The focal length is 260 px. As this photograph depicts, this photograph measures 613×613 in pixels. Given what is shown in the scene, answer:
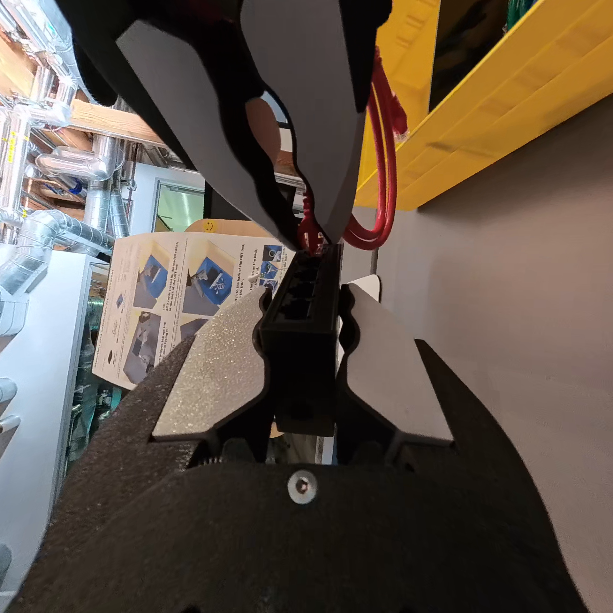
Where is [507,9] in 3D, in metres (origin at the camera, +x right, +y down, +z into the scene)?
(0.191, -0.283, 0.245)

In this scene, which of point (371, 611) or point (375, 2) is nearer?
point (371, 611)

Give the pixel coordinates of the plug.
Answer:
(312, 237)

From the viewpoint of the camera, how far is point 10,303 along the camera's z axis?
207.9 cm

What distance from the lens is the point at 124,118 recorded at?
97.85 inches

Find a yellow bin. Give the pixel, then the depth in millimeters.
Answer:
(491,99), 174 millimeters

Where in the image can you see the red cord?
(381, 185)

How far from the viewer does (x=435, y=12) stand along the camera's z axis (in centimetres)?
28.9

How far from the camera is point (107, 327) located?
0.513 m

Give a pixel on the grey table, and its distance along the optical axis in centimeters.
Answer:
(514, 331), 21.5 centimeters

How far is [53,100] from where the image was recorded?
212.4cm

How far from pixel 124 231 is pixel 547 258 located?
3.972 metres

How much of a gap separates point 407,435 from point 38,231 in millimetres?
3110

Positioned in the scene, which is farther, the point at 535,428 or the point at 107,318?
the point at 107,318

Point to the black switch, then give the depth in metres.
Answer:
(303, 335), 0.079 metres

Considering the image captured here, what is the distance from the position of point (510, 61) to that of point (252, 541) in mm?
242

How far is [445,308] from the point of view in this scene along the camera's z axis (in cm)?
29.0

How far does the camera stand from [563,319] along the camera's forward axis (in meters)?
0.182

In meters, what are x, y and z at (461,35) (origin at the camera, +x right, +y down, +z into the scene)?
(0.140, -0.244, 0.232)

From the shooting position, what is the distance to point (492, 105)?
17.8 cm

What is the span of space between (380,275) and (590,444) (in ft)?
1.050

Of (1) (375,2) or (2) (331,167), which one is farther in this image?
(2) (331,167)
